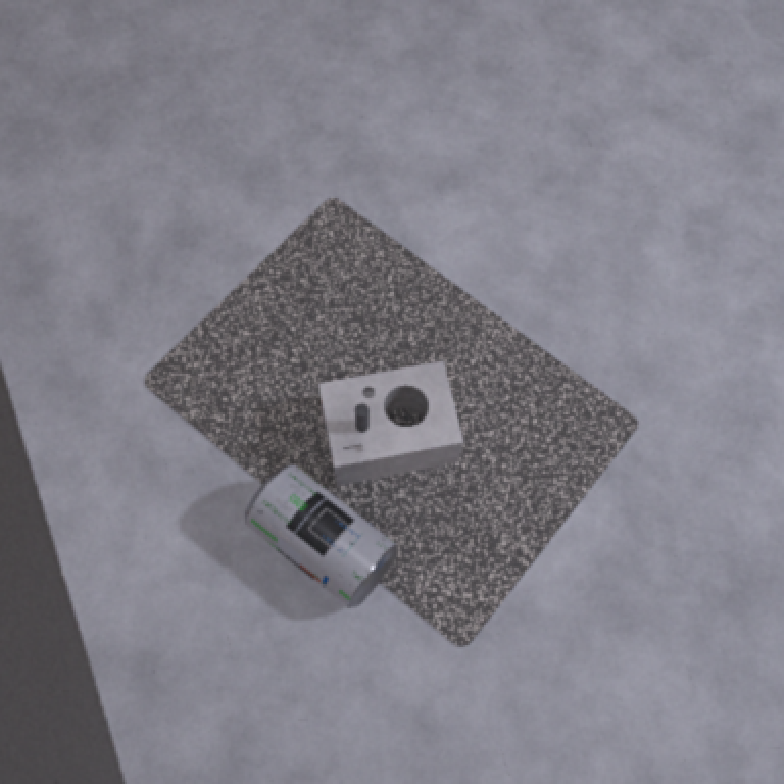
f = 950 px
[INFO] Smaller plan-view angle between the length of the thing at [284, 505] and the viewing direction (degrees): 54°
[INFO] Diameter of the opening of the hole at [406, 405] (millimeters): 40 mm
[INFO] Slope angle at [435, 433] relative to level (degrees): 1°
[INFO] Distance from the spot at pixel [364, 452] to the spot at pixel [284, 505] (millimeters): 82 mm
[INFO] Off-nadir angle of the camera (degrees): 22°
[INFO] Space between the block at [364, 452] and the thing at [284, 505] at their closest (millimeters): 16 mm
